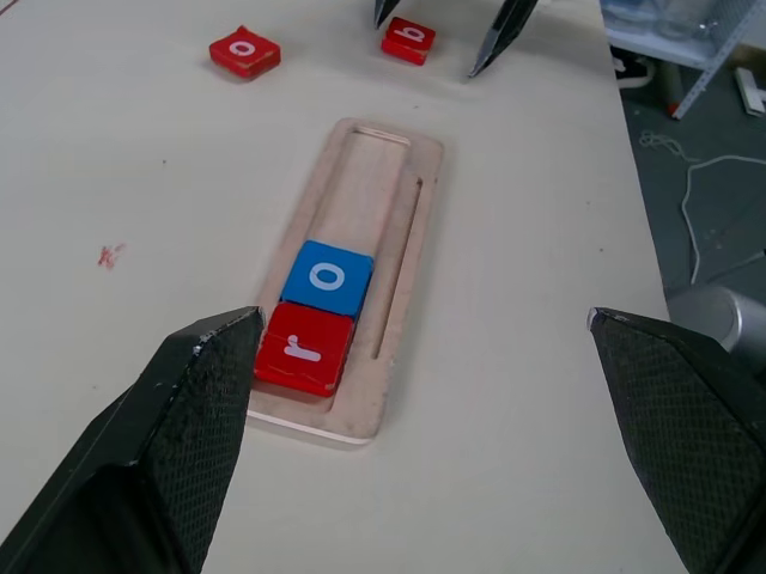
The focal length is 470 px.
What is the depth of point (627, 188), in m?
0.268
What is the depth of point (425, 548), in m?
0.156
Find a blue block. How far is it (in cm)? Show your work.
Location: (328, 280)
Endpoints: (292, 268), (366, 289)
Apparent span = √((366 − 292)² + (289 − 268)²) = 77 px
Real span ≈ 3.2 cm
Depth = focal length × real span / apparent span = 470 × 3.2 / 77 = 19.5 cm
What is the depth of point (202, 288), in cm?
19.3
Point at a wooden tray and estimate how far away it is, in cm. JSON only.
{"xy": [368, 196], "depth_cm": 22.9}
